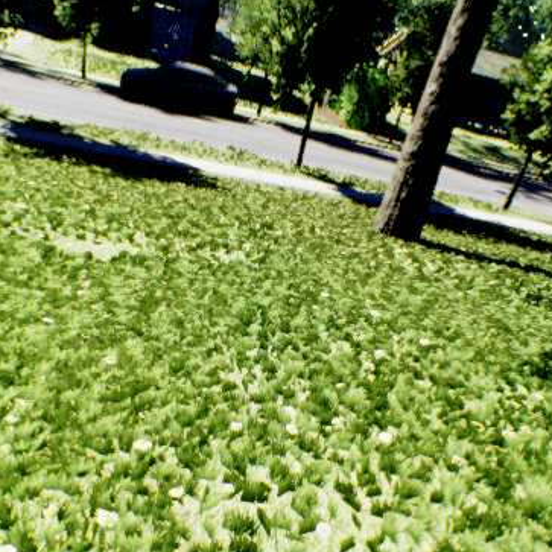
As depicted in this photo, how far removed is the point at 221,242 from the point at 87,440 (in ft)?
13.2

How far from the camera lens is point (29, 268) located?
369 cm

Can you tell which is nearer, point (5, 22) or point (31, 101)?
point (5, 22)

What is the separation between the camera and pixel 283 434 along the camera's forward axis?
7.84 feet

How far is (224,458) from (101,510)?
1.95ft

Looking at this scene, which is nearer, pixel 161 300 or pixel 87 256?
pixel 161 300

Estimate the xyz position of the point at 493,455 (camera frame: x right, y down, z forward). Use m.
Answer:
(1.18, 0.99, 2.61)

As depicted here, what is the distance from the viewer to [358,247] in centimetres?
724

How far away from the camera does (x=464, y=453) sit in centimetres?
258

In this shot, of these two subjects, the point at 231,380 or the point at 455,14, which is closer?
the point at 231,380

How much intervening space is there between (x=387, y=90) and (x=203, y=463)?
2918cm

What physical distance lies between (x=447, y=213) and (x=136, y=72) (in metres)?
14.4

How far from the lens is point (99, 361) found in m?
2.67

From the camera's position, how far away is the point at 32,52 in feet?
85.7

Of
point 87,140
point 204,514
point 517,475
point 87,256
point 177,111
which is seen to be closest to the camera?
point 204,514

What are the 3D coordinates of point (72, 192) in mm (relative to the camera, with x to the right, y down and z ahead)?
(-2905, -1165, 6972)

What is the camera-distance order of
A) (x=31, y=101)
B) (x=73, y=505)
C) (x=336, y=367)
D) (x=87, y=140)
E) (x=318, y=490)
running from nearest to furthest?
(x=73, y=505), (x=318, y=490), (x=336, y=367), (x=87, y=140), (x=31, y=101)

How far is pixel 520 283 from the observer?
23.0 ft

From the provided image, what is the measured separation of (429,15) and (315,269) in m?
22.4

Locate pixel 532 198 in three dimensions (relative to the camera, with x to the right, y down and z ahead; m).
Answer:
(10.49, -3.09, 20.43)

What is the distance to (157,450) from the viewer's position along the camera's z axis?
81.1 inches

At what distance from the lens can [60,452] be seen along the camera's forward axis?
6.38ft

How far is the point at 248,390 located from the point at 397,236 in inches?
251
